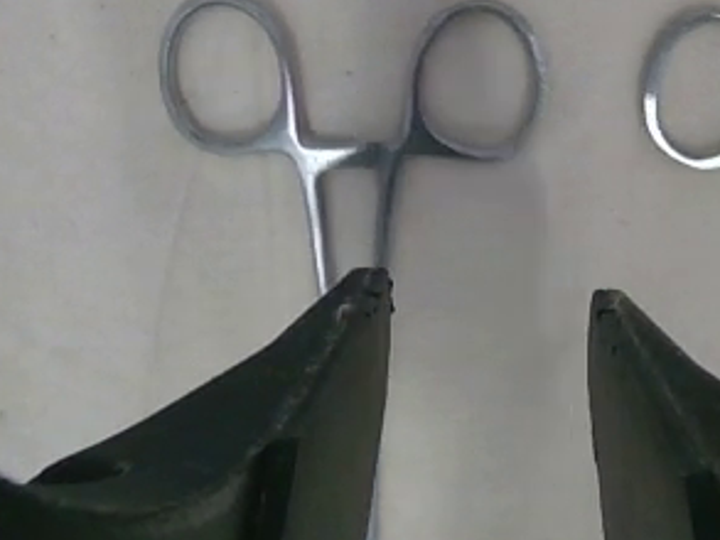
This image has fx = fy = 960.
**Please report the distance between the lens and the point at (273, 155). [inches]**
around 7.0 in

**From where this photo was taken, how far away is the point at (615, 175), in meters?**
around 0.171 m

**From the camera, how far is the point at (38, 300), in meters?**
around 0.193 m

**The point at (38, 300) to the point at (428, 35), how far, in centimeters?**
around 9.0 cm

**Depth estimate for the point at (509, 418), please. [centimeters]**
around 18.9 cm

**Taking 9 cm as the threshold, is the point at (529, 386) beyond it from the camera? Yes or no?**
yes

